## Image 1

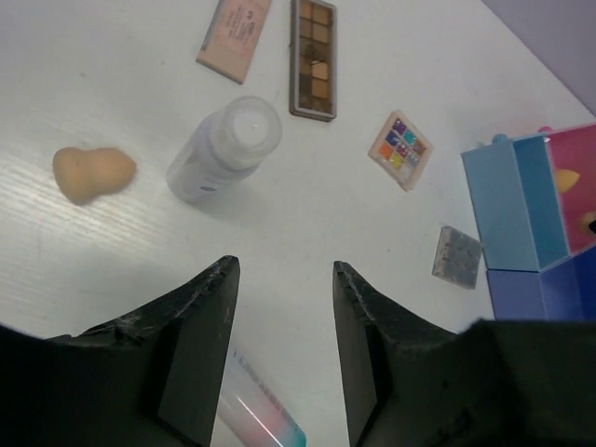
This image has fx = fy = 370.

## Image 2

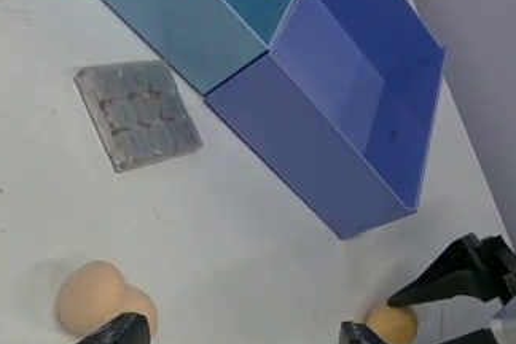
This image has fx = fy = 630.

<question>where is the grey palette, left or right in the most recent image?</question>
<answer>left</answer>
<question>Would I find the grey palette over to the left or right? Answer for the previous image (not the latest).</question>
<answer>right</answer>
